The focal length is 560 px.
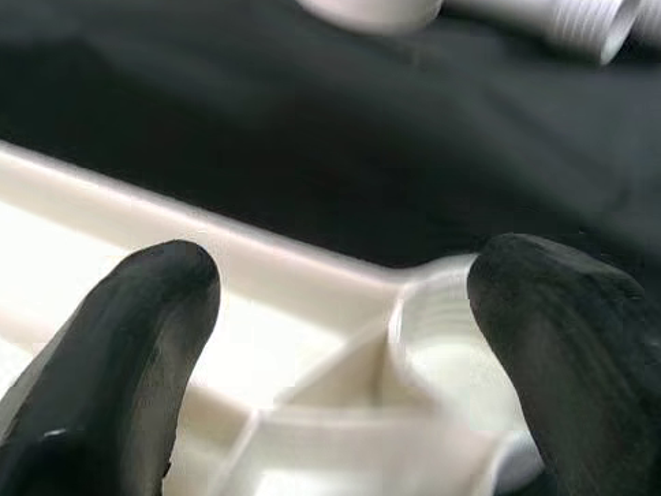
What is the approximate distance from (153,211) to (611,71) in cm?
25.4

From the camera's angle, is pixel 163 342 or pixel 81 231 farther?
pixel 81 231

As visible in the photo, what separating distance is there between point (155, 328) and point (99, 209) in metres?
0.14

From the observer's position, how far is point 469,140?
0.26m

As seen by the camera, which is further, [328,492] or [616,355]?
[328,492]

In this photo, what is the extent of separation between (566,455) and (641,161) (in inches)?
8.39

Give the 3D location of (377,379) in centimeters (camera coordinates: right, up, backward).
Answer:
(1.3, -3.6, -15.6)

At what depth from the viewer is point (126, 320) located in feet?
0.22

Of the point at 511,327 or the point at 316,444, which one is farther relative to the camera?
the point at 316,444

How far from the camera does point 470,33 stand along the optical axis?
324mm

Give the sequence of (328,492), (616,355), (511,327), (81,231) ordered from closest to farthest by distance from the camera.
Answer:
1. (616,355)
2. (511,327)
3. (328,492)
4. (81,231)

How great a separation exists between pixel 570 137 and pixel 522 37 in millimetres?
99

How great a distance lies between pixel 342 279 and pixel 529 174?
11.3 centimetres

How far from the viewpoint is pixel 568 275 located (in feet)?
0.25

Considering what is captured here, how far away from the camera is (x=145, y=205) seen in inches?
7.58

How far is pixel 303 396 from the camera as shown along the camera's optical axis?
14.9 cm

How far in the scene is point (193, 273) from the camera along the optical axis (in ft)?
0.29

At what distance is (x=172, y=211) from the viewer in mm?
193

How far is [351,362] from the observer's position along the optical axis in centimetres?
15.5

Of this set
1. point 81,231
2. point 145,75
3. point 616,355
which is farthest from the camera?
point 145,75

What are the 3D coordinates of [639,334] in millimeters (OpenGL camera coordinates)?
(35, -10, -65)

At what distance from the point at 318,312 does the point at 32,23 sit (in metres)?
0.25

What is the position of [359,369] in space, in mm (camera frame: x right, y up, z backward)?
(8, -34, -156)
